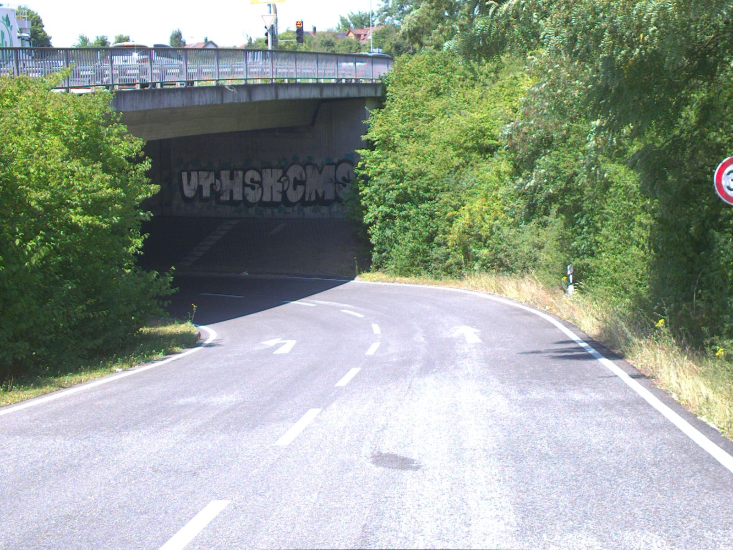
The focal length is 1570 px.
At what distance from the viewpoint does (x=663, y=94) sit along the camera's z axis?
2069 centimetres

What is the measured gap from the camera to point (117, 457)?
490 inches

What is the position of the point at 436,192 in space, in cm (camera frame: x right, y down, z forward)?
(220, -256, 4898)

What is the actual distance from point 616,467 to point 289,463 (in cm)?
246

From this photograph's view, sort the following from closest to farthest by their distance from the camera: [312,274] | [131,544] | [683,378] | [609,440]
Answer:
[131,544], [609,440], [683,378], [312,274]

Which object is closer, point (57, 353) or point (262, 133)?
point (57, 353)

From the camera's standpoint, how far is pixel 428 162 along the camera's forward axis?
4972 centimetres

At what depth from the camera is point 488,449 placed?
12211 mm

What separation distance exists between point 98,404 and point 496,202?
97.6 feet

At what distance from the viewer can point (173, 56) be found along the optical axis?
3946cm

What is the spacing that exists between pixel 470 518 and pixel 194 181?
57.2 metres

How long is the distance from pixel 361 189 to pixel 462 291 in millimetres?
11953

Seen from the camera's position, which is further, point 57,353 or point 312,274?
point 312,274

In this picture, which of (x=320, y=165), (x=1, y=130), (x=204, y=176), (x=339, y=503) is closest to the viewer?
(x=339, y=503)

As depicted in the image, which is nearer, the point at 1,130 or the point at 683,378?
the point at 683,378

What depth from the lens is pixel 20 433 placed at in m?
14.3

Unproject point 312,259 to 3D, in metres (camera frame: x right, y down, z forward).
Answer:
(-1.92, -0.54, 55.50)

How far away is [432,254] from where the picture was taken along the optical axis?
49.4m

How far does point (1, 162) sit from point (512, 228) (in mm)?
25272

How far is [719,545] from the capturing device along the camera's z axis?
8.16m

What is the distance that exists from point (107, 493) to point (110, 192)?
54.2 feet

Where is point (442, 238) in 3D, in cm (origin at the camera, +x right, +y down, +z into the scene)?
(238, -113, 4923)

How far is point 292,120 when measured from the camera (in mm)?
56233
